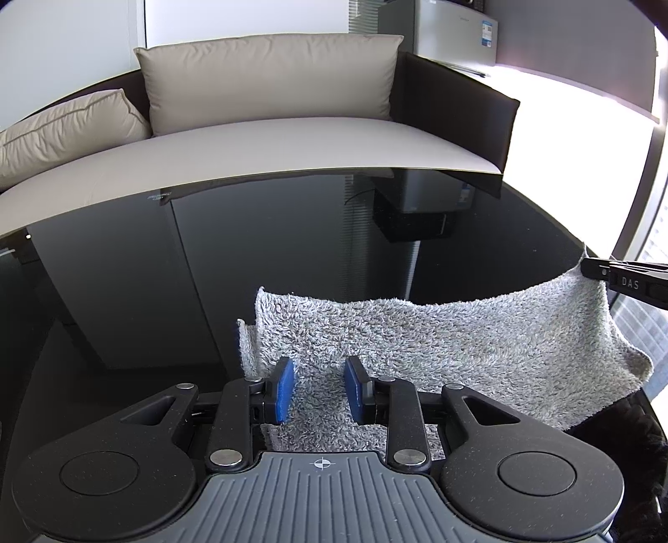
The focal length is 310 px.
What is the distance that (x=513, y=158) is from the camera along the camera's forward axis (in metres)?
1.258

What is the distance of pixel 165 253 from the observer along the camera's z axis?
27.6 cm

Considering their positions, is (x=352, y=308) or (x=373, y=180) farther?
(x=373, y=180)

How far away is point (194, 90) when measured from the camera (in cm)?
84.6

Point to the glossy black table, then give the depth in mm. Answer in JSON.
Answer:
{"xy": [167, 272], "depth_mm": 253}

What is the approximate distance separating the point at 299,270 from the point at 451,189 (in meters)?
0.272

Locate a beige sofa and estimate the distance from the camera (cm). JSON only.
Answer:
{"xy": [292, 150], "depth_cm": 62.4}

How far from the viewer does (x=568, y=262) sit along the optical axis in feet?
0.889

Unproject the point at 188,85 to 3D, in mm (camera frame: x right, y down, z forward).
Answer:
(-459, -711, 830)

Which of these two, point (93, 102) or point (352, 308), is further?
point (93, 102)

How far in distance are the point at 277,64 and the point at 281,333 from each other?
1.035 m

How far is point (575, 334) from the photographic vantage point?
0.596 feet

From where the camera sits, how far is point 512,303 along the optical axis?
0.695 feet

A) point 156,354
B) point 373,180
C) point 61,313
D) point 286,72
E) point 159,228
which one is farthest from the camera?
point 286,72

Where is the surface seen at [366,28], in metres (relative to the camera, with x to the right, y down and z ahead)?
(0.228, -1.354, 1.165)

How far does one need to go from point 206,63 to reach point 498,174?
0.968 meters

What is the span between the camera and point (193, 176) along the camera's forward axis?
520 mm

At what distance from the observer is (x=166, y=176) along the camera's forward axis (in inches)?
20.99

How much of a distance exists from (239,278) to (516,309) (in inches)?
8.63

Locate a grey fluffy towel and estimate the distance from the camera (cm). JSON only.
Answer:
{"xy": [459, 347], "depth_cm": 18.3}
